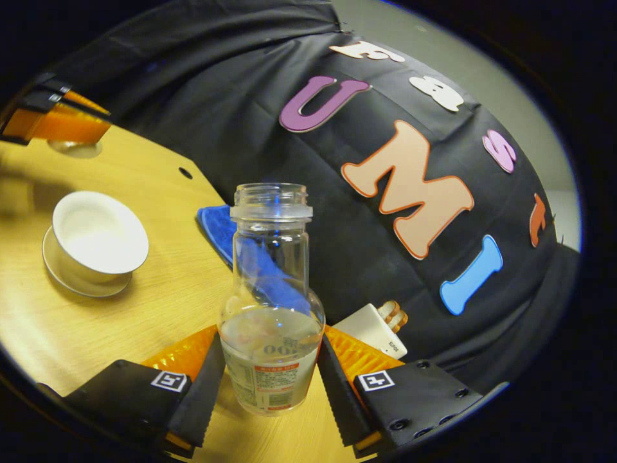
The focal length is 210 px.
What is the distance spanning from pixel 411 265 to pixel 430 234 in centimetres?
11.4

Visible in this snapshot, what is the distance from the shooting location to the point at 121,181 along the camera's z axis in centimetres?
26.0

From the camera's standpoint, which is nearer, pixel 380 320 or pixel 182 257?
pixel 182 257

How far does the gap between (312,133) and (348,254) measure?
0.434 m

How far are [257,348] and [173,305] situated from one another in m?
0.184

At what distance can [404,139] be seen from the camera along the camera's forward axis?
1.777 feet

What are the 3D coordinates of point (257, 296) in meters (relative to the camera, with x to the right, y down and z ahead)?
(-0.023, 0.034, 0.089)

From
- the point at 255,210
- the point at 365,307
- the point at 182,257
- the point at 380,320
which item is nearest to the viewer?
the point at 255,210

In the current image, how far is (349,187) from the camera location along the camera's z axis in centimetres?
56.8

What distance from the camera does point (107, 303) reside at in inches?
4.39

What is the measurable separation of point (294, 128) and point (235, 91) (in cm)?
36.7

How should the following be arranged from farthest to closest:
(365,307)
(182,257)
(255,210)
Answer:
1. (365,307)
2. (182,257)
3. (255,210)

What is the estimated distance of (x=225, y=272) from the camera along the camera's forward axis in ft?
1.179

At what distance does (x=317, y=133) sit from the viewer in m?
0.586

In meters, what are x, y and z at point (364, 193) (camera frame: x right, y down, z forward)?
(0.159, -0.119, 0.558)

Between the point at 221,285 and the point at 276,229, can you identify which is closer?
the point at 276,229

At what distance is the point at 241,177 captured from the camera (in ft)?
2.053

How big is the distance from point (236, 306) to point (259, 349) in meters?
0.027

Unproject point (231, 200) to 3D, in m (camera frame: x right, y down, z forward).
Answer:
(-0.252, -0.116, 0.638)

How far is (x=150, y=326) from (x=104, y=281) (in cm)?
7.2

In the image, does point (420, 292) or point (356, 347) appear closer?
point (356, 347)

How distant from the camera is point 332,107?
1.873 feet

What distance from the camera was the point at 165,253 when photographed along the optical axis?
0.256 m
